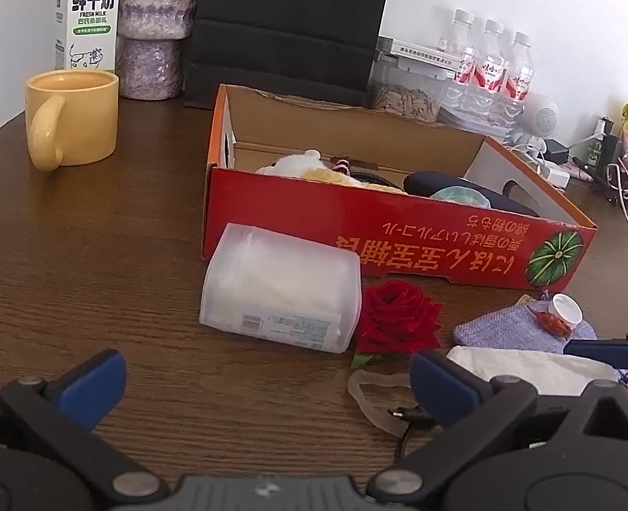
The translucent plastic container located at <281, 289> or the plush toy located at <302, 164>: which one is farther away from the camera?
the plush toy
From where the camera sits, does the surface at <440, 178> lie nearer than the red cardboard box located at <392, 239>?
no
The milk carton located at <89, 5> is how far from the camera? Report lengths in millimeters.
446 mm
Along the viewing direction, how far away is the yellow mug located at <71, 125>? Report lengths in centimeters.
35.0 cm
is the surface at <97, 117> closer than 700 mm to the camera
yes
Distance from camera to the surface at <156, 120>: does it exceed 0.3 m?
yes
